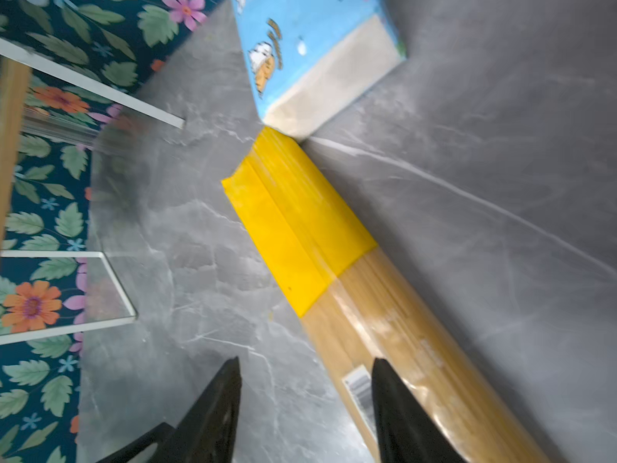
Input: Estimate the distance from the camera to the spot at (329, 151). Use cm. No need to be exact.
Output: About 21 centimeters.
Input: Estimate the distance from the camera to the spot at (364, 192). Use cm. No need to be exact.
Output: About 19 centimeters.
Input: Estimate the distance from the camera to the spot at (196, 136). Use cm. No need to be exact.
Output: About 33 centimeters.
Input: Estimate the distance from the camera to the spot at (501, 364). Use cm. No need to be exact.
Output: About 14 centimeters.
Input: Estimate the distance from the camera to the spot at (218, 80). Use cm. No need to be exact.
Output: About 31 centimeters.
Input: Estimate the distance from the camera to the spot at (389, 116). Use cm. No need to be exact.
Output: About 18 centimeters.
